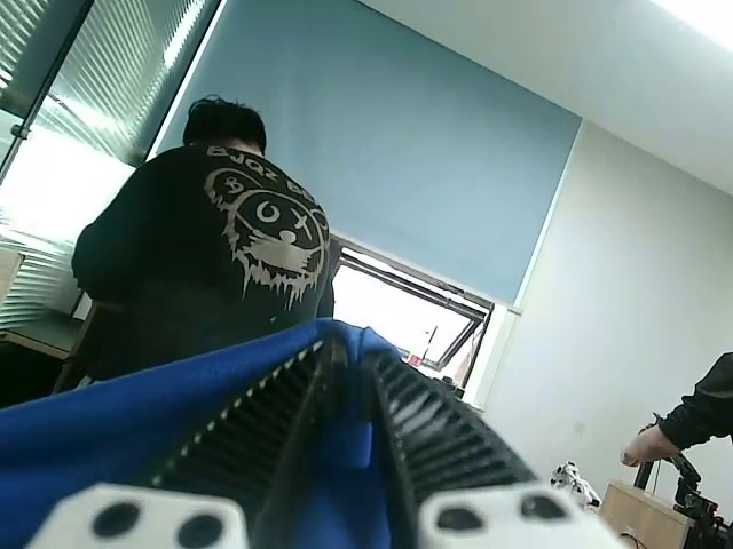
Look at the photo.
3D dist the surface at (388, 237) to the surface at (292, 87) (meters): 0.83
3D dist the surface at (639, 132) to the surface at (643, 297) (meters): 0.89
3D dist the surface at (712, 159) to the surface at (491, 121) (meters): 1.23
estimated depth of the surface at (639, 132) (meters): 2.76
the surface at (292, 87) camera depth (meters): 2.41
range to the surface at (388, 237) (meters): 2.48
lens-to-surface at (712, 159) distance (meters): 2.78
